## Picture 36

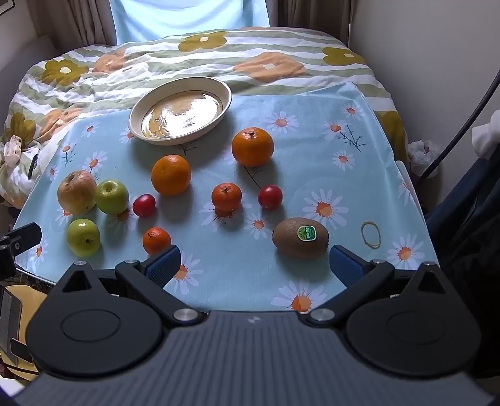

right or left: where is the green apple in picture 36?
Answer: Left
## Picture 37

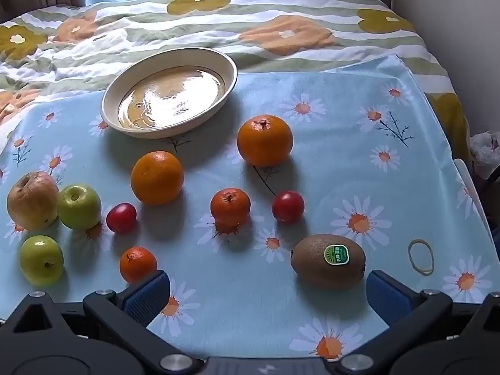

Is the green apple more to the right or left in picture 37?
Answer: Left
